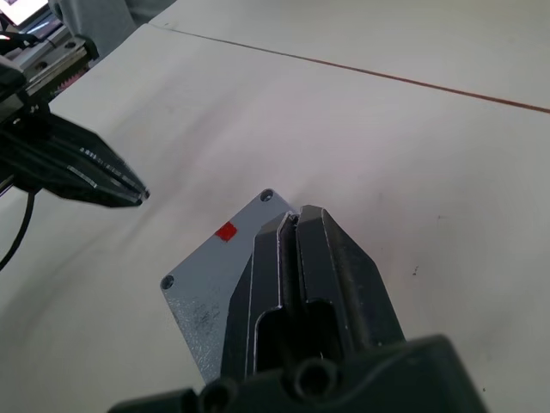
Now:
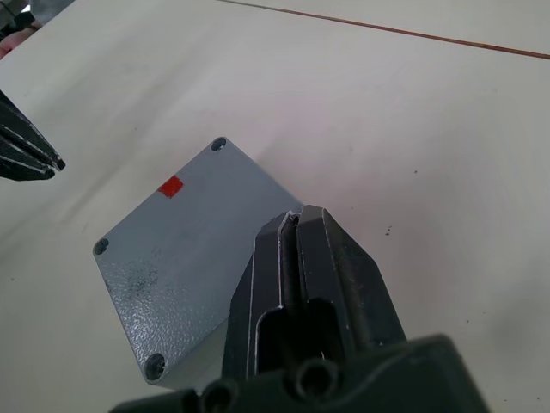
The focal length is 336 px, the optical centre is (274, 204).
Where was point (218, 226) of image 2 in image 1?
hidden
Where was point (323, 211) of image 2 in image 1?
on the gripper
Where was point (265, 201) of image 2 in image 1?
hidden
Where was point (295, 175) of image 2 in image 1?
hidden
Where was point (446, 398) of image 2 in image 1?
on the gripper
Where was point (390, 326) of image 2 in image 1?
on the gripper
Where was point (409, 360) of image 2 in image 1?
on the gripper
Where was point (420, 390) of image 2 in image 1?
on the gripper
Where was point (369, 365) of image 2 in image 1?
on the gripper
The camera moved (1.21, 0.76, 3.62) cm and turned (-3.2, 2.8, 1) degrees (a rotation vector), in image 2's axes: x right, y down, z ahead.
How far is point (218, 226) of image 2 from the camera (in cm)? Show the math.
Same point in image 1: hidden, so can't triangulate
Estimated depth ≈ 12.0 cm
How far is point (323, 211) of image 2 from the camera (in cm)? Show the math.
Same point in image 1: it moves with the camera, so can't triangulate
Estimated depth ≈ 9.1 cm
